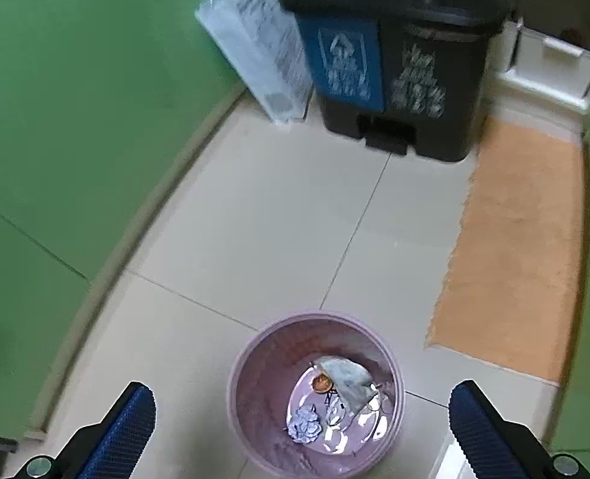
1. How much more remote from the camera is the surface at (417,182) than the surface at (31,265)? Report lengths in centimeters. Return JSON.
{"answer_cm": 18}
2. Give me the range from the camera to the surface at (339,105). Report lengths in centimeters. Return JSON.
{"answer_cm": 78}
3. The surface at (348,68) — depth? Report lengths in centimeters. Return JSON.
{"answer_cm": 67}
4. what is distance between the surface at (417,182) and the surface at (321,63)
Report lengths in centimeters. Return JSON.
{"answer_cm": 32}
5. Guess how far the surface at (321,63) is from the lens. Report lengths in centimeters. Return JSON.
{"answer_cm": 70}
